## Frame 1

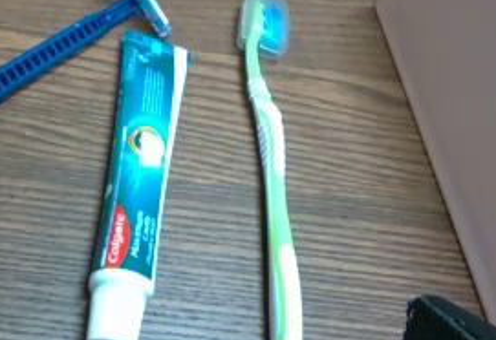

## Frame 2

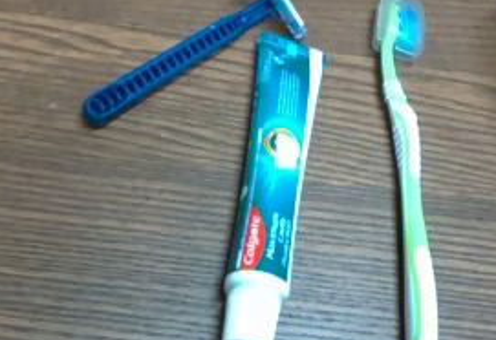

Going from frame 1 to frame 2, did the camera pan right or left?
Left.
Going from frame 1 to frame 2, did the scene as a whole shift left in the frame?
No.
